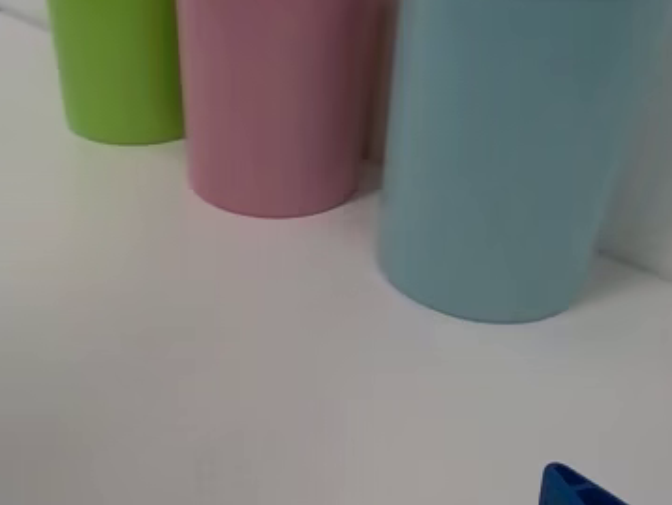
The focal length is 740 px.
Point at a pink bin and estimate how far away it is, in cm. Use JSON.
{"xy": [276, 45], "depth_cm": 51.1}
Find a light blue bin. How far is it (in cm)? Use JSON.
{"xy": [534, 121], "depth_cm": 40.4}
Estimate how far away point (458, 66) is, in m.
0.405
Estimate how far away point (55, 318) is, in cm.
48.2
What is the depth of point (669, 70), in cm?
47.4
